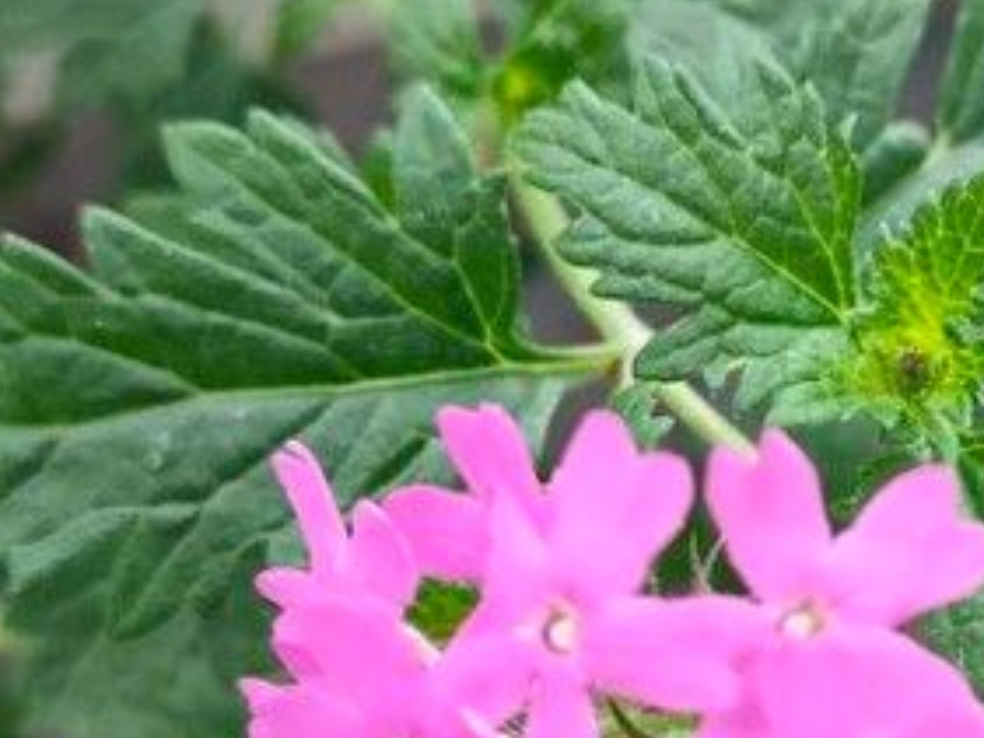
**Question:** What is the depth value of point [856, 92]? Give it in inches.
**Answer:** 11.3 in.

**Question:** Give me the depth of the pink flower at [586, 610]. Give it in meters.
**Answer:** 0.232 m.

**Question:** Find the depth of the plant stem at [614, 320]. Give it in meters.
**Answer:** 0.288 m.

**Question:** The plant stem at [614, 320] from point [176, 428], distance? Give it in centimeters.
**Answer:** 3.3 cm.

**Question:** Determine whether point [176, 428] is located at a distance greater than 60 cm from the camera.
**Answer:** No.

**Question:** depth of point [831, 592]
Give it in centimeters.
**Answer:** 23.3 cm.

